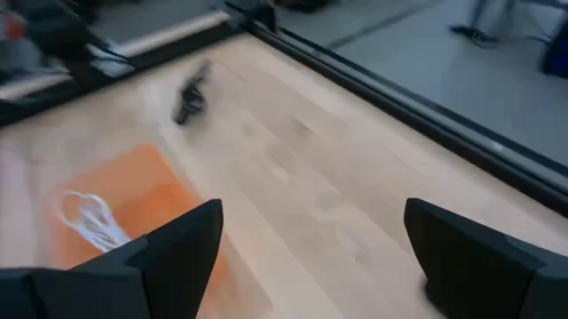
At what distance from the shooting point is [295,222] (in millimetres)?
317

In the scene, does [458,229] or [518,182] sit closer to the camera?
[458,229]

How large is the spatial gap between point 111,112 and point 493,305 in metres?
0.574

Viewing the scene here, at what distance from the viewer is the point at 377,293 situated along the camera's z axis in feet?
0.836

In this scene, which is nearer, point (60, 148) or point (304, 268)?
point (304, 268)

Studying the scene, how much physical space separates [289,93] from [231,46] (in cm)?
23.0

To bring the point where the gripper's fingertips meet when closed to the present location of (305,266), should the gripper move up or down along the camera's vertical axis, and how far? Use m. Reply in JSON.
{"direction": "down", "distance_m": 0.086}

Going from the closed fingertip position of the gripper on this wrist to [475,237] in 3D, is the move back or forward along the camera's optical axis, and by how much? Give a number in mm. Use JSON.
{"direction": "back", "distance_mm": 38}

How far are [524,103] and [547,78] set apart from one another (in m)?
0.326

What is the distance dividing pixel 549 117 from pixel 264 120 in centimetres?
178.7

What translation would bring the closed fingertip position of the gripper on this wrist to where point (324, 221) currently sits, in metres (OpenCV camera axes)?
(0.033, 0.049, 0.205)

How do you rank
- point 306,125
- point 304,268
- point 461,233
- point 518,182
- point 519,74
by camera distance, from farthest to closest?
point 519,74 > point 306,125 > point 518,182 > point 304,268 > point 461,233

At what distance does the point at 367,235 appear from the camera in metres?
0.296

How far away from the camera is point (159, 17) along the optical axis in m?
2.733

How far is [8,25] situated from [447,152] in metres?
2.676

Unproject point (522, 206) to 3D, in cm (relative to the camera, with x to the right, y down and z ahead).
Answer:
(24.7, 4.9, 29.5)

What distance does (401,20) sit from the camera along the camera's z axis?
2380 millimetres

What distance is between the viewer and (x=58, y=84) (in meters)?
0.547

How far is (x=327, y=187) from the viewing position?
34.7cm

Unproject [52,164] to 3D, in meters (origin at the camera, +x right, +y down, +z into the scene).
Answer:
(-0.347, 0.007, 0.423)

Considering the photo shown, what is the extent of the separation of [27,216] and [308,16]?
2.650 meters

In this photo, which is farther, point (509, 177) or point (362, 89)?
point (362, 89)

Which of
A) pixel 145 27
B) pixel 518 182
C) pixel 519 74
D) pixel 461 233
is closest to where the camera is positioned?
pixel 461 233

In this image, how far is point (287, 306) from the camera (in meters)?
0.257

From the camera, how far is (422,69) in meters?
1.880

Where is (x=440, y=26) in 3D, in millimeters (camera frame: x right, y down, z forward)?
(1245, -1072, 2268)

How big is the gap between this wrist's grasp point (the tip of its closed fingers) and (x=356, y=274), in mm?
193
